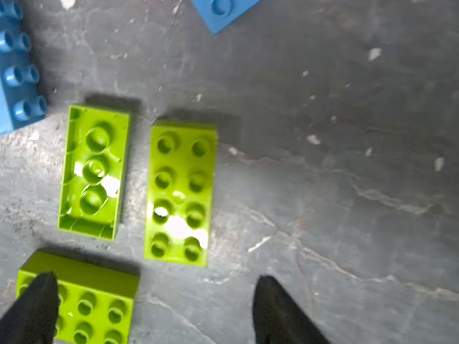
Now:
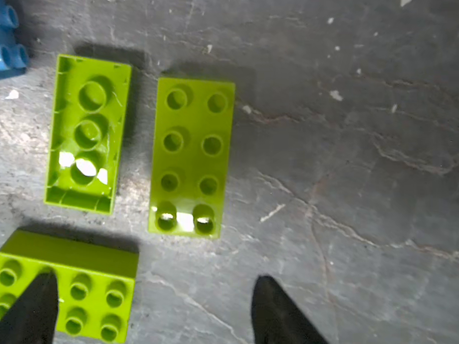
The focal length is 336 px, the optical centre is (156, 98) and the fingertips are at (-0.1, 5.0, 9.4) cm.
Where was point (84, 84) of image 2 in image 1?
[91, 129]
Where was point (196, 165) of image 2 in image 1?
[183, 201]
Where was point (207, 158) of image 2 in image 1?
[193, 196]
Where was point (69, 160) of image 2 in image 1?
[79, 192]
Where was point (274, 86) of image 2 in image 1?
[257, 131]
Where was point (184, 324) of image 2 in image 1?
out of view
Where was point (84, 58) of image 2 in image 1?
[91, 108]
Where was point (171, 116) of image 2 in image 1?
[161, 158]
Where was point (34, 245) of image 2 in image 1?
[50, 264]
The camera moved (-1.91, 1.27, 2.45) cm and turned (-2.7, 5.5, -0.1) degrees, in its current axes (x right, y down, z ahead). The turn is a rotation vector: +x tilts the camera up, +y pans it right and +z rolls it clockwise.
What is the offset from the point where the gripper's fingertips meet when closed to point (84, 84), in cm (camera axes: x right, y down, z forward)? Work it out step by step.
Match in image 1: (91, 129)
Lens distortion: small, but non-square pixels can throw off triangulation
Depth ≈ 14.5 cm
Right of the camera = (x − centre x) × depth ÷ focal length = (84 − 156) × 14.5 ÷ 336 = -3.1 cm
Down from the camera = (y − centre y) × depth ÷ focal length = (84 − 98) × 14.5 ÷ 336 = -0.6 cm
From the fingertips = (right, down, depth) − fingertips = (-3.1, -0.6, 14.5) − (-0.1, 5.0, 9.4) = (-3.0, -5.6, 5.1) cm
If I closed now, would that point be between the fingertips? no
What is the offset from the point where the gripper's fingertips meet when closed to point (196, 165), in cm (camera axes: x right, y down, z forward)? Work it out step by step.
Match in image 1: (183, 201)
Lens distortion: small
Without the rotation = (183, 201) rotated by (2.7, -5.5, 0.1) degrees = (150, 184)
Shift in x = 150 − 196 = -46 px
Pixels from centre = 150 − 156 = -6 px
Depth = (focal length × move right − pixels from centre × move ahead) ÷ shift = (336 × (-1.91) − (-6) × 2.45) ÷ (-46) = (-641.76 − (-14.7)) ÷ (-46) = -627.06 ÷ (-46) = 13.6 cm
Right of the camera ≈ 1.6 cm
Down from the camera ≈ 2.5 cm
From the fingertips = (right, down, depth) − fingertips = (1.6, 2.5, 13.6) − (-0.1, 5.0, 9.4) = (1.7, -2.5, 4.2) cm
If I closed now, would that point be between the fingertips? no
